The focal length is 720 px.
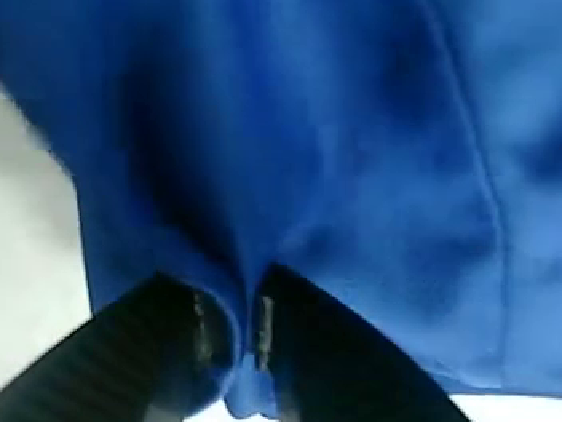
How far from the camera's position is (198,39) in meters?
0.110

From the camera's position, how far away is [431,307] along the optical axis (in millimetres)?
140

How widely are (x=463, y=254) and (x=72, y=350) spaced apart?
0.233ft

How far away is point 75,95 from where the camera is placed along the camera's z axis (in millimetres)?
120

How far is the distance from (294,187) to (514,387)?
65 millimetres

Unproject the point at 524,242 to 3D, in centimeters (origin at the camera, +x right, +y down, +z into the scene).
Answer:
(4.4, 0.6, 13.1)

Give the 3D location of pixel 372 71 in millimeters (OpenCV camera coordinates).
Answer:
(15, -23, 116)

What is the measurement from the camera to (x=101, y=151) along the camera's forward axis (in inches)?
4.94

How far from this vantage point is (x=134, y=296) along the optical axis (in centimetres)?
12.1

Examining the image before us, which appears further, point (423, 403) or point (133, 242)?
point (133, 242)

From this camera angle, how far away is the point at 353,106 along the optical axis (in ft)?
0.393

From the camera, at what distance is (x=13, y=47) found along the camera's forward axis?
0.382 feet

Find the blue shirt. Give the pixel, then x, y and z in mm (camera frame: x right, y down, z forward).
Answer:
[385, 63], at (17, -24, 115)

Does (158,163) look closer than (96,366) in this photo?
No

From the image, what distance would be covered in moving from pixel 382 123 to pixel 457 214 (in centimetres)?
2.3

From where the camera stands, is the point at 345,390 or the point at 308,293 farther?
the point at 308,293

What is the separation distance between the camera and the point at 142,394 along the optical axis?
9.8cm
